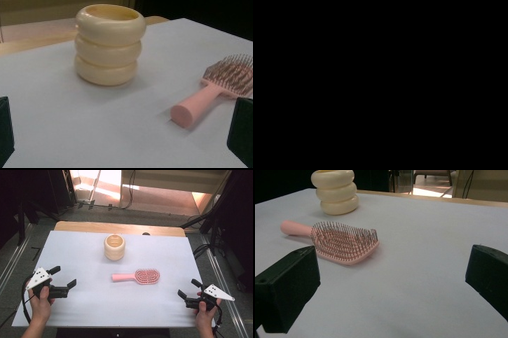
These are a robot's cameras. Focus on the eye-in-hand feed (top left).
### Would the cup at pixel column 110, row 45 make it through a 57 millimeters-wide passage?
no

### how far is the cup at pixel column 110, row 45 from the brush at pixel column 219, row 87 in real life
172 millimeters

